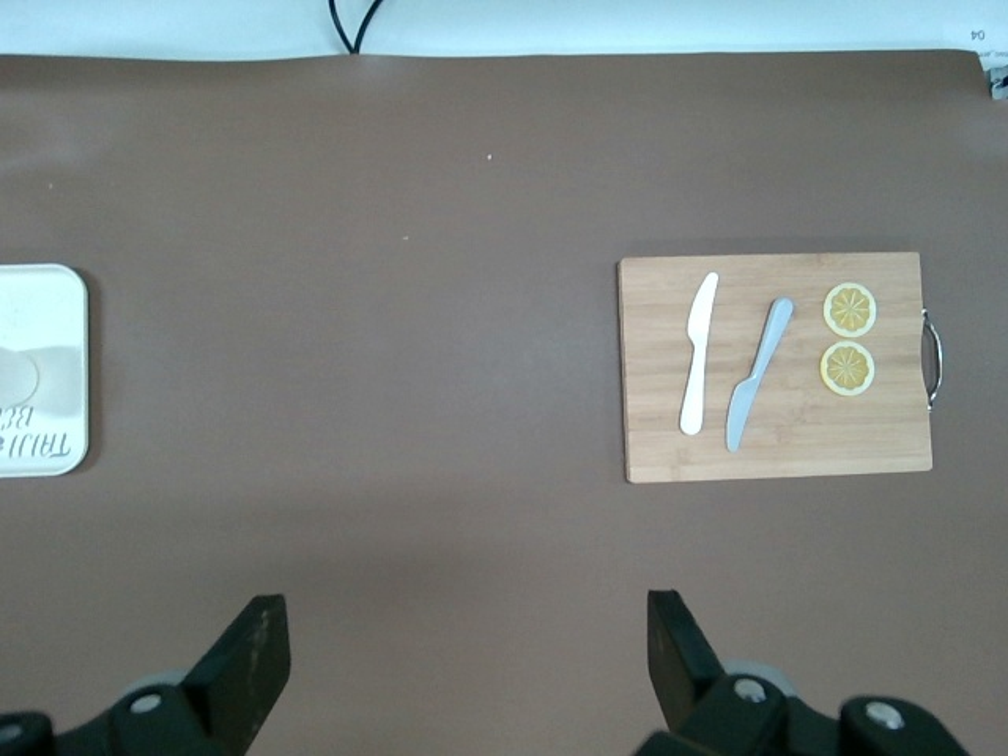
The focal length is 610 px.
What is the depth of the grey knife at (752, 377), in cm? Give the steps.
Actual size ≈ 16.6 cm
Edges: (726, 443), (785, 298)
Size in the image = √((785 − 726)² + (443 − 298)²) = 157 px
Depth = focal length × actual size / size in the image = 610 × 16.6 / 157 = 64.5 cm
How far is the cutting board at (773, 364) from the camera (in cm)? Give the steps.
Actual size ≈ 32.4 cm
Edges: (622, 370), (921, 359)
Size in the image = √((921 − 622)² + (370 − 359)²) = 299 px
Depth = focal length × actual size / size in the image = 610 × 32.4 / 299 = 66.1 cm
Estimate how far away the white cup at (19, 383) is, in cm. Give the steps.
Actual size ≈ 5.3 cm
Edges: (19, 353), (19, 403)
Size in the image = 403 − 353 = 50 px
Depth = focal length × actual size / size in the image = 610 × 5.3 / 50 = 64.7 cm
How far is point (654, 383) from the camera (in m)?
0.641
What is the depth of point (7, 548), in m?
0.627
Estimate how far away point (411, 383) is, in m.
0.647
